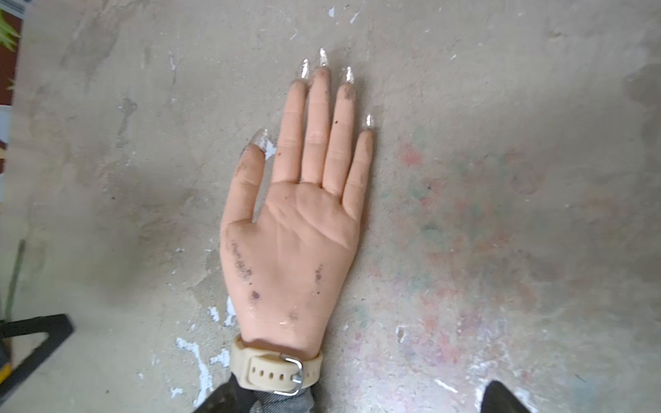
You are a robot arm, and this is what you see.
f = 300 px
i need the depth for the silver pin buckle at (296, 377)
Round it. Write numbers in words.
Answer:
Seventeen centimetres.
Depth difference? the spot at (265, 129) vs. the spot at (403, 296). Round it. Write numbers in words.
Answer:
Eight centimetres.
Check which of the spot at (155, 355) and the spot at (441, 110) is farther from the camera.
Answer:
The spot at (155, 355).
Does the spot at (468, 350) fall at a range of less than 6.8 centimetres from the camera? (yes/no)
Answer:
No.
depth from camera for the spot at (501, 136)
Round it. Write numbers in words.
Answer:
Seventeen centimetres.
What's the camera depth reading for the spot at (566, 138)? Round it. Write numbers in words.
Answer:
Fifteen centimetres.
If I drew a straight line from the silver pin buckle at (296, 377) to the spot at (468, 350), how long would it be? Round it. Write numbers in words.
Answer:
Ten centimetres.
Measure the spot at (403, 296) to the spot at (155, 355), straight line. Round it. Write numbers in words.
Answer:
Twenty-five centimetres.
